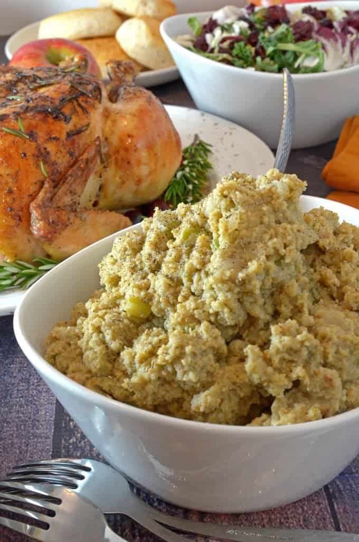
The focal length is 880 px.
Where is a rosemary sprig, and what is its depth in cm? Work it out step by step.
Location: (190, 174)
Endpoints: (176, 206), (204, 141)
Size in pixels = √((204 - 176)² + (206 - 141)²) = 71 px
Physical size ≈ 5.7 cm
Depth = focal length × physical size / size in pixels = 880 × 5.7 / 71 = 70.6 cm
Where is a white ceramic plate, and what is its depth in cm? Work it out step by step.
Location: (140, 79)
Endpoints: (10, 37), (177, 78)
Size in pixels = √((177 - 10)² + (78 - 37)²) = 172 px
Physical size ≈ 17.7 cm
Depth = focal length × physical size / size in pixels = 880 × 17.7 / 172 = 90.6 cm
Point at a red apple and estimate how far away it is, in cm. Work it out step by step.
Location: (52, 55)
Endpoints: (14, 54), (92, 56)
Size in pixels = √((92 - 14)² + (56 - 54)²) = 78 px
Physical size ≈ 7.2 cm
Depth = focal length × physical size / size in pixels = 880 × 7.2 / 78 = 81.2 cm
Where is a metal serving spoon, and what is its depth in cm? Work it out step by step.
Location: (286, 123)
Endpoints: (282, 172), (288, 71)
Size in pixels = √((288 - 282)² + (172 - 71)²) = 101 px
Physical size ≈ 6.9 cm
Depth = focal length × physical size / size in pixels = 880 × 6.9 / 101 = 60.1 cm
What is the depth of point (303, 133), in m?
0.775
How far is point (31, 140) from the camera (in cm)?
61.7
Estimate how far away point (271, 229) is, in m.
0.473
